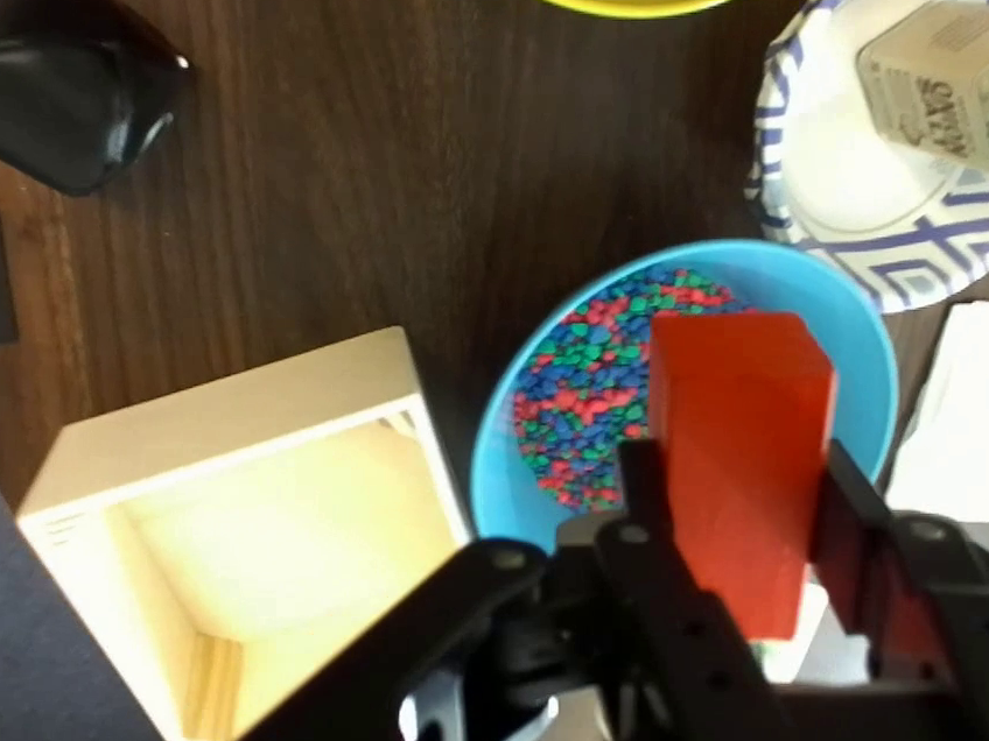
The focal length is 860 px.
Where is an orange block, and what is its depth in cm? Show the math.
Location: (743, 385)
Edge pixels: (666, 475), (820, 475)
Size in pixels = 820 - 666 = 154 px
Real size: about 2.8 cm
Depth = focal length * real size / size in pixels = 860 * 2.8 / 154 = 15.6 cm
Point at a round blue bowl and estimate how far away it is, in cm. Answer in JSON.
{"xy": [779, 280], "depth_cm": 33.8}
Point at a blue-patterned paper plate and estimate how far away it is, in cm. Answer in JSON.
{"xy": [919, 224], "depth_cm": 38.2}
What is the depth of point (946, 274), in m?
0.37
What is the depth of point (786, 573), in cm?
16.2
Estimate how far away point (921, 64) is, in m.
0.31
